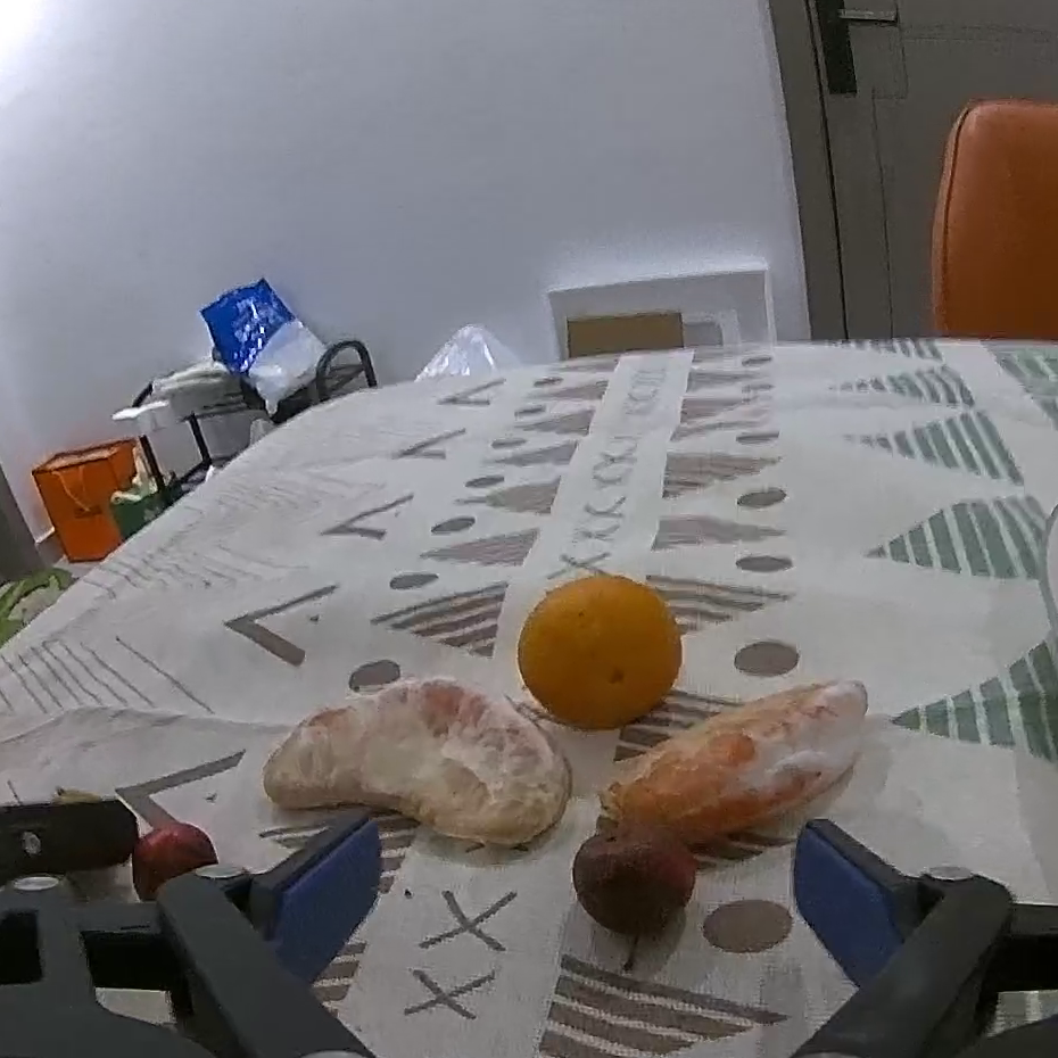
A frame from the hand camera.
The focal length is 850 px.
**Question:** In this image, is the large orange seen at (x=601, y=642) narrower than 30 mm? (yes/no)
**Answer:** no

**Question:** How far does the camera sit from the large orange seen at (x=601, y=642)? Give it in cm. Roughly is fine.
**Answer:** 22 cm

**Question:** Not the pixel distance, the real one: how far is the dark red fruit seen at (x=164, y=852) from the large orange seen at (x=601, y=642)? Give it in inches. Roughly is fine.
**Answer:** 5 in

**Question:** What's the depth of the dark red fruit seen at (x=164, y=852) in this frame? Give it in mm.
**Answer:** 194 mm

